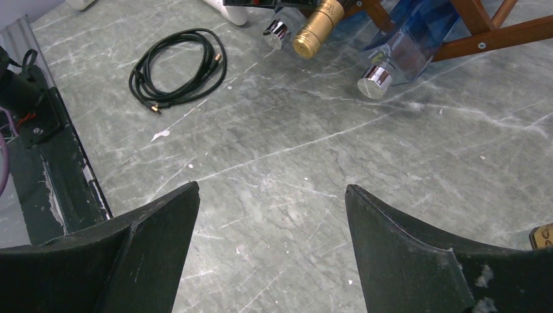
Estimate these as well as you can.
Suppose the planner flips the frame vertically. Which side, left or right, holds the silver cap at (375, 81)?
right
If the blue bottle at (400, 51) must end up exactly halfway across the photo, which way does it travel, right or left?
left
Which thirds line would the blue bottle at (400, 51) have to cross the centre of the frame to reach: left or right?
left
